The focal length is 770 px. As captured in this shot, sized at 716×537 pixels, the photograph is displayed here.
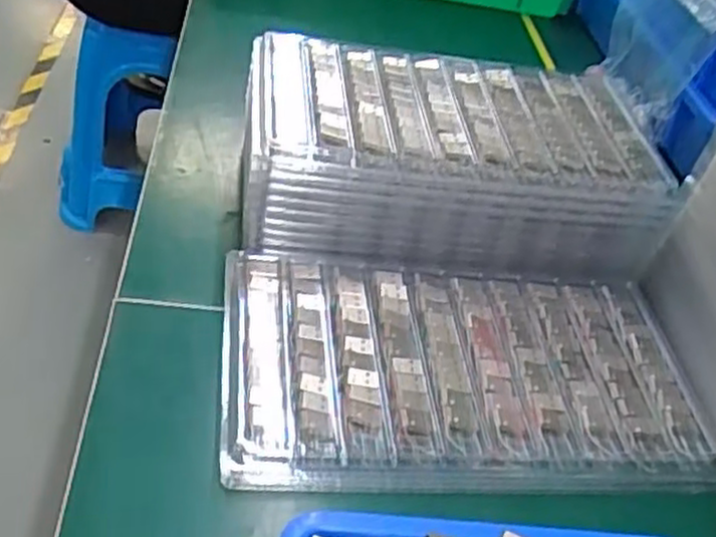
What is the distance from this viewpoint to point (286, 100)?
22.63 inches

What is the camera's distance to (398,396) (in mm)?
444

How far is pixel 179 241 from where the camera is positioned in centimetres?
55.0

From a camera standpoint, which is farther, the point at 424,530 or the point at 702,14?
the point at 702,14

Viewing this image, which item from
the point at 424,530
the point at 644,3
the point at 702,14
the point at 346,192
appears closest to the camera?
the point at 424,530

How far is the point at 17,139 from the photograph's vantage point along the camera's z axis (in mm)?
1849

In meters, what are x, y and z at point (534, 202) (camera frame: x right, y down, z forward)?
(0.120, -0.045, 0.521)

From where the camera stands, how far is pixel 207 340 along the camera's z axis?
475mm

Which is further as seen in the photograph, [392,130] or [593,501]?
[392,130]

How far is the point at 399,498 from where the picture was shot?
0.416 meters

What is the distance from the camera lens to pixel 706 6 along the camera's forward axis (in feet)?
2.054

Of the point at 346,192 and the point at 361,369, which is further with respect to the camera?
the point at 346,192

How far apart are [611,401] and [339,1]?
25.44 inches

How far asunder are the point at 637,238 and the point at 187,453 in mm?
349

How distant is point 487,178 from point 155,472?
27.7cm

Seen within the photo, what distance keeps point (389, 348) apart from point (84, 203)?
128.8cm

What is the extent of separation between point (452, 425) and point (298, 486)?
3.75 inches

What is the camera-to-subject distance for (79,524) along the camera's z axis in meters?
0.369

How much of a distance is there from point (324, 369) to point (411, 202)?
0.437 ft

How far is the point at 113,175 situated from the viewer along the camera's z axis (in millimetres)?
1536

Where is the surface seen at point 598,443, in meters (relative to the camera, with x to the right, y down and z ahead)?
(0.140, 0.102, 0.447)

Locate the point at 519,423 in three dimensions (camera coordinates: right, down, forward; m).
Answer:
(0.094, 0.090, 0.446)

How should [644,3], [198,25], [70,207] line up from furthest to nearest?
1. [70,207]
2. [198,25]
3. [644,3]
